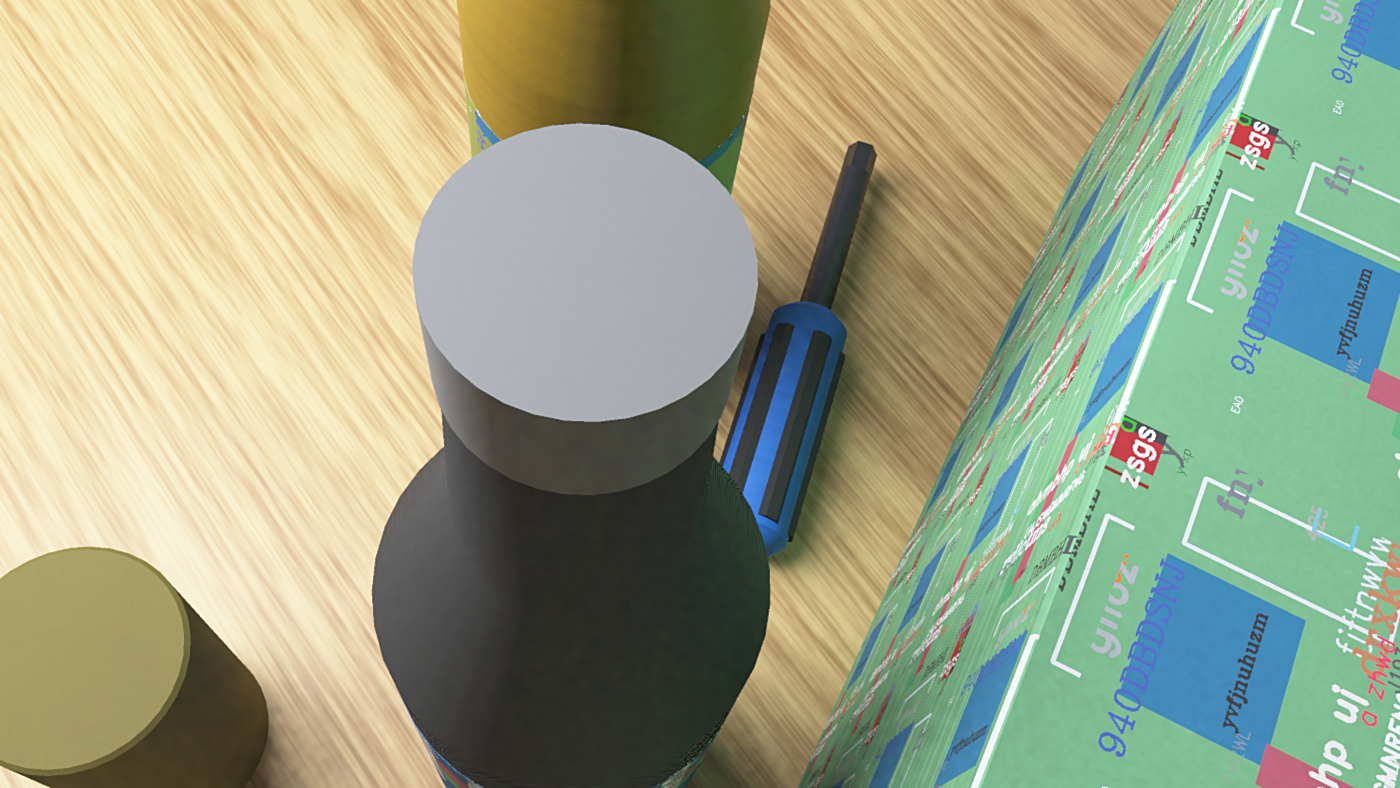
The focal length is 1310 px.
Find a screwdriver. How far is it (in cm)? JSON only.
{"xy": [796, 374], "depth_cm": 34.6}
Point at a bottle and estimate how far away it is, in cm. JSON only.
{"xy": [576, 470], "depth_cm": 11.7}
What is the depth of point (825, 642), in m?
0.339
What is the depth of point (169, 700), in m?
0.243
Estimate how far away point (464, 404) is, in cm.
11.4
